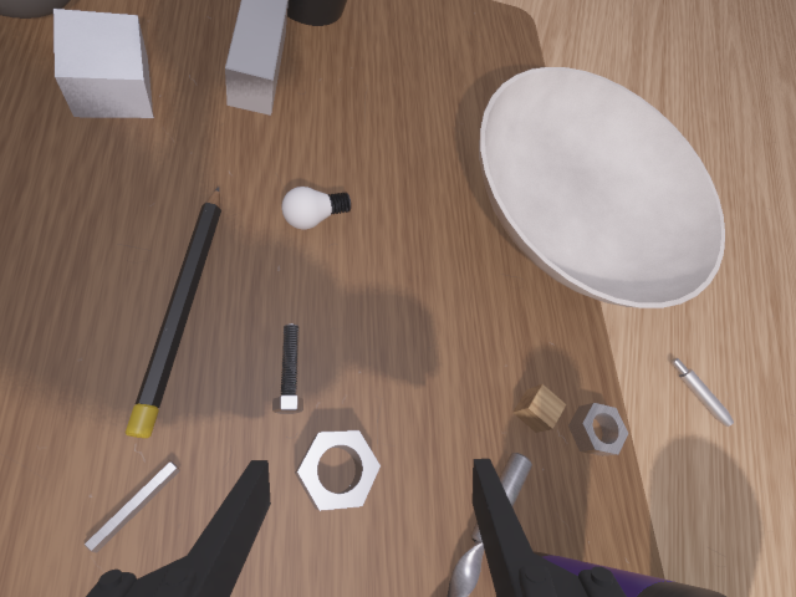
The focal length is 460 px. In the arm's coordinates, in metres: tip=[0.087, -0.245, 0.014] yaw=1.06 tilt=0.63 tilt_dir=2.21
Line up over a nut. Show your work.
Nut: at (361, 474)
Spot straight below the gripper: (340, 483)
Error right in the image ≈ 0.007 m
Error up in the image ≈ 0.004 m
Image right, in the arm's axes = (cos(yaw), sin(yaw)) = (cos(1.06), sin(1.06)) = (0.489, 0.872)
Image up, in the arm's axes = (-sin(yaw), cos(yaw)) = (-0.872, 0.489)
Move = error right × image right + error up × image up = 0.007 × (0.489, 0.872) + 0.004 × (-0.872, 0.489) = (0.000, 0.008) m
Goal = tip + move = (0.087, -0.245) + (0.000, 0.008) = (0.087, -0.237) m
Distance to move = √(0.000² + 0.008²) = 0.008 m
Lined up before moving (within 0.02 m)? 0.008 < 0.02, so yes
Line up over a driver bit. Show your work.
Driver bit: at (131, 506)
Spot straight below the gripper: (340, 483)
Error right in the image ≈ -0.086 m
Error up in the image ≈ -0.008 m
Image right, in the arm's axes = (cos(yaw), sin(yaw)) = (cos(1.06), sin(1.06)) = (0.489, 0.872)
Image up, in the arm's axes = (-sin(yaw), cos(yaw)) = (-0.872, 0.489)
Move = error right × image right + error up × image up = -0.086 × (0.489, 0.872) + (-0.008) × (-0.872, 0.489) = (-0.035, -0.079) m
Goal = tip + move = (0.087, -0.245) + (-0.035, -0.079) = (0.052, -0.324) m
Distance to move = √((-0.035)² + (-0.079)²) = 0.086 m
Lined up before moving (within 0.02 m)? 0.086 ≥ 0.02, so no
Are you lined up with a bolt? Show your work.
Bolt: at (289, 374)
Spot straight below the gripper: (340, 483)
Error right in the image ≈ -0.028 m
Error up in the image ≈ 0.048 m
Image right, in the arm's axes = (cos(yaw), sin(yaw)) = (cos(1.06), sin(1.06)) = (0.489, 0.872)
Image up, in the arm's axes = (-sin(yaw), cos(yaw)) = (-0.872, 0.489)
Move = error right × image right + error up × image up = -0.028 × (0.489, 0.872) + 0.048 × (-0.872, 0.489) = (-0.056, -0.001) m
Goal = tip + move = (0.087, -0.245) + (-0.056, -0.001) = (0.031, -0.246) m
Distance to move = √((-0.056)² + (-0.001)²) = 0.056 m
Lined up (within 0.02 m)? 0.056 ≥ 0.02, so no
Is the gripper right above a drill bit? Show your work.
Drill bit: at (474, 555)
Spot straight below the gripper: (340, 483)
Error right in the image ≈ 0.063 m
Error up in the image ≈ -0.031 m
Image right, in the arm's axes = (cos(yaw), sin(yaw)) = (cos(1.06), sin(1.06)) = (0.489, 0.872)
Image up, in the arm's axes = (-sin(yaw), cos(yaw)) = (-0.872, 0.489)
Move = error right × image right + error up × image up = 0.063 × (0.489, 0.872) + (-0.031) × (-0.872, 0.489) = (0.058, 0.040) m
Goal = tip + move = (0.087, -0.245) + (0.058, 0.040) = (0.145, -0.205) m
Distance to move = √(0.058² + 0.040²) = 0.070 m
Lined up (within 0.02 m)? 0.070 ≥ 0.02, so no
